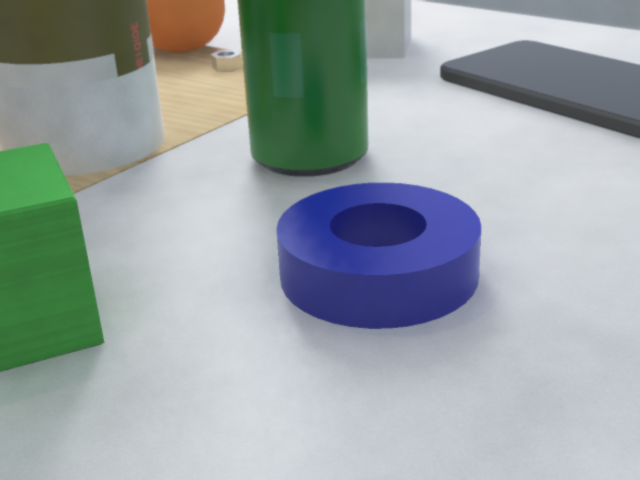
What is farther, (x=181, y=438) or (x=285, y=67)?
(x=285, y=67)

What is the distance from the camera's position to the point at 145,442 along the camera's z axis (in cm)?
22.1

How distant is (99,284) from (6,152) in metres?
0.054

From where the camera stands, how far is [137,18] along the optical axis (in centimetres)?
37.3

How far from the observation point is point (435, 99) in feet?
1.476

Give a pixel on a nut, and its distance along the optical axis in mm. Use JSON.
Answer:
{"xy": [226, 60], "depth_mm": 506}

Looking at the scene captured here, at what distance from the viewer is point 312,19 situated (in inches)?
13.11

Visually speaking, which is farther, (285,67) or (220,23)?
(220,23)

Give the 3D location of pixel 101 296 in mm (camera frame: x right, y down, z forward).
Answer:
(-73, 19, 287)

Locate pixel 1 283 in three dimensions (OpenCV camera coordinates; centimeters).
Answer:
(-8.9, 1.2, 23.9)

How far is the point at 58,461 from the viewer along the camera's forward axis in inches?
8.51

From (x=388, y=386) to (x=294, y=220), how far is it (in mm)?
75

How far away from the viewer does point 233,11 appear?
25.67 inches

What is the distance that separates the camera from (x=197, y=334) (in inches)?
10.40

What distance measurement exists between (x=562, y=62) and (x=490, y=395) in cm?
28.9

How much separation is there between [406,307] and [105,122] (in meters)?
0.180

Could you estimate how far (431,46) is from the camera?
541 mm

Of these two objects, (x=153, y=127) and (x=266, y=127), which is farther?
(x=153, y=127)
